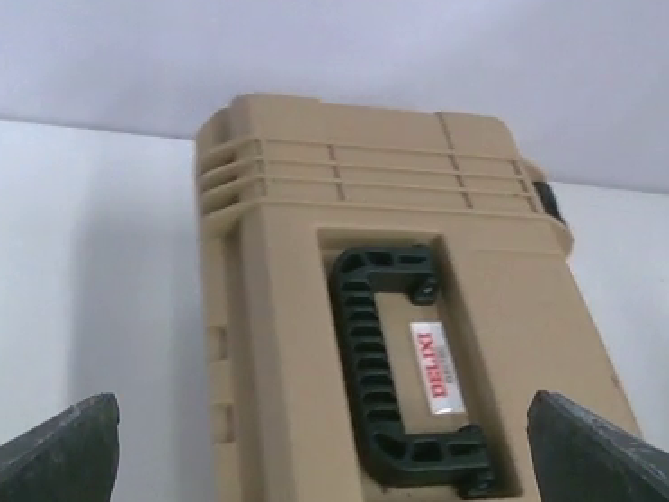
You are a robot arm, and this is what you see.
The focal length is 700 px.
Along the tool axis, the black handle sits beyond the tool tip by 8.5 cm.
To grasp the black handle, the jaws have to slide right.
